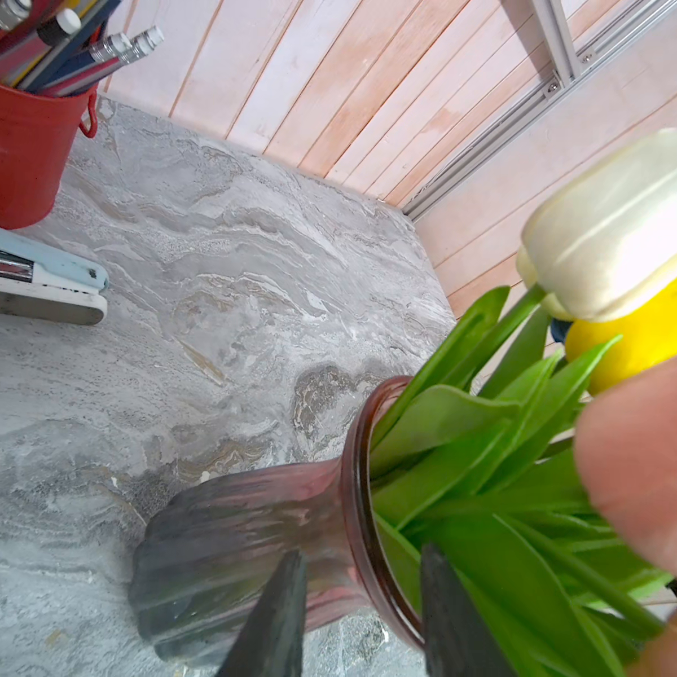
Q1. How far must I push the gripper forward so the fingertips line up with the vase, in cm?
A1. 7.0 centimetres ahead.

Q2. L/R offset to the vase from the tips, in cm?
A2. From here, 7.5 centimetres to the left.

